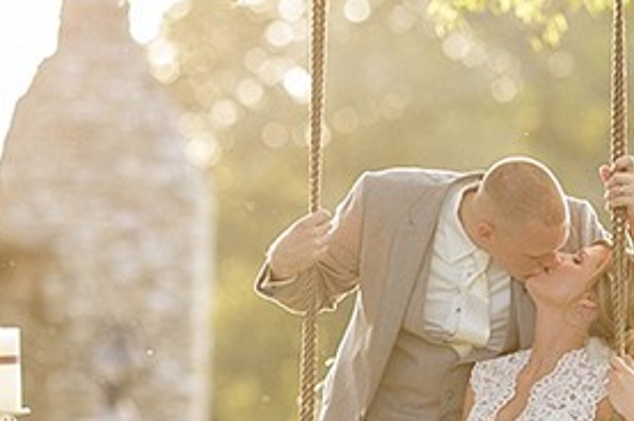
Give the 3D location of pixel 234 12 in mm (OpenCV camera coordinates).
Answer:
(-973, -2337, 45500)

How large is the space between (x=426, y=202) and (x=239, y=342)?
153 ft

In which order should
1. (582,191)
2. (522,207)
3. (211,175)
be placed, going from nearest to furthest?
(522,207)
(582,191)
(211,175)

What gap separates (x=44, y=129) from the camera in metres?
31.4

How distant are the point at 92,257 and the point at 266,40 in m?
16.9

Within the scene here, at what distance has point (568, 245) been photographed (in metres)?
7.89

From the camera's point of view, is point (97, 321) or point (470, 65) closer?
point (97, 321)

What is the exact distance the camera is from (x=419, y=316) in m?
8.05

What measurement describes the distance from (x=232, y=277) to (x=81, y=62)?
66.5 ft

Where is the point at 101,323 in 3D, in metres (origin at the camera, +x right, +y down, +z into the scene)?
(-1.75, 0.92, 31.28)

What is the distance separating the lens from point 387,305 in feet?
26.4

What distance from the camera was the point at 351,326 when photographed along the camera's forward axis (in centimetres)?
831

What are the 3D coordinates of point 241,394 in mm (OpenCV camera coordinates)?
(-1101, 2686, 56174)

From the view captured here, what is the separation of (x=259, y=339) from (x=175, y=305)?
22421 mm

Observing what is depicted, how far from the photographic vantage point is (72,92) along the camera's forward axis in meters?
31.3

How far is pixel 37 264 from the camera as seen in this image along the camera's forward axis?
3150cm

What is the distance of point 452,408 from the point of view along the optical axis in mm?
8141

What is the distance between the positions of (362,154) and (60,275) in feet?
42.8

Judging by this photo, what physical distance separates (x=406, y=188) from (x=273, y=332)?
45.2 m

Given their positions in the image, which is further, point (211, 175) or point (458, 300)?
point (211, 175)

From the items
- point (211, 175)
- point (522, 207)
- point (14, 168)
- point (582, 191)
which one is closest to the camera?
point (522, 207)

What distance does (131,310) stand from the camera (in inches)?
1236
